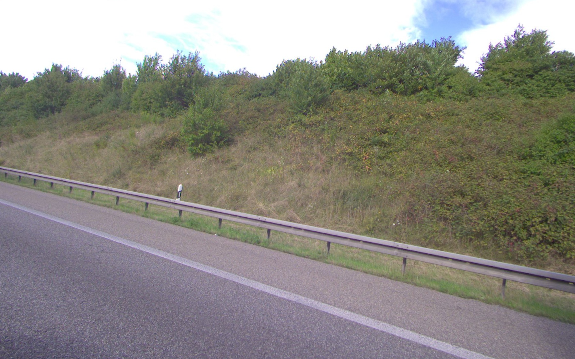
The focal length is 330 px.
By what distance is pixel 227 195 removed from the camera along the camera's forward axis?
15799 millimetres

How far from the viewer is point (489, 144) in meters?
13.8

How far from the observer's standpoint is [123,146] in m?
25.8

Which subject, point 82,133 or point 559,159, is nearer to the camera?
point 559,159

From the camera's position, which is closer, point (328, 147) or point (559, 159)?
point (559, 159)

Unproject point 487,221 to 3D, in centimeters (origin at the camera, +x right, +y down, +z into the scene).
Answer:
(612, 123, 1004)

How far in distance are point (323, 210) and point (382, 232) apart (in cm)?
258

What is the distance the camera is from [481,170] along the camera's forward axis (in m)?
12.0

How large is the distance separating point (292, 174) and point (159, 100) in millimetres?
23176

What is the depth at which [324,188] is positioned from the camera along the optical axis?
1510 cm

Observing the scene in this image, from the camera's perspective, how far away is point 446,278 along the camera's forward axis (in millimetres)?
8807

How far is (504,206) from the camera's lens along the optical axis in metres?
9.87

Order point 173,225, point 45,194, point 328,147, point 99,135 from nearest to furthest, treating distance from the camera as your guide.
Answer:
point 173,225
point 45,194
point 328,147
point 99,135

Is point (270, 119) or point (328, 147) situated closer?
point (328, 147)

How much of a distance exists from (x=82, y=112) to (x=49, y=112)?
37.5 feet

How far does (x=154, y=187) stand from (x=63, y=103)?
38422 mm

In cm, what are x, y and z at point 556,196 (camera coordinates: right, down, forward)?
(793, 49, 972)

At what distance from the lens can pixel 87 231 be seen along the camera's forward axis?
771cm

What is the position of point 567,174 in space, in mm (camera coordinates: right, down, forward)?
(8782, -138, 10378)

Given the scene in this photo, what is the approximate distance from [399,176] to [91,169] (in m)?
20.9

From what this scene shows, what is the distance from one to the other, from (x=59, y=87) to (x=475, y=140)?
52919 millimetres

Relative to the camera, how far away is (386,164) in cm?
1570

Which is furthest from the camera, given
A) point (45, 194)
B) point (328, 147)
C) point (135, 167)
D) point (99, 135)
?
point (99, 135)
